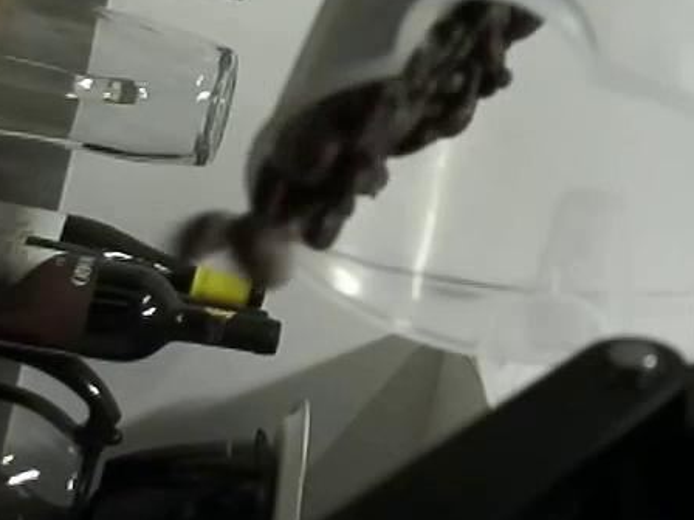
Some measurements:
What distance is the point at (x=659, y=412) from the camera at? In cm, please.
11cm
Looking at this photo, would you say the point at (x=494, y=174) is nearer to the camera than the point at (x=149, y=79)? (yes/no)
yes
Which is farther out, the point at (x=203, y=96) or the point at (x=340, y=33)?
the point at (x=203, y=96)
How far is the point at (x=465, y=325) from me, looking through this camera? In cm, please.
20cm
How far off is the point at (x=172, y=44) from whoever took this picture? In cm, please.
113cm
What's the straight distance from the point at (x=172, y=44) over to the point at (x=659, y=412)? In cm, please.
107cm
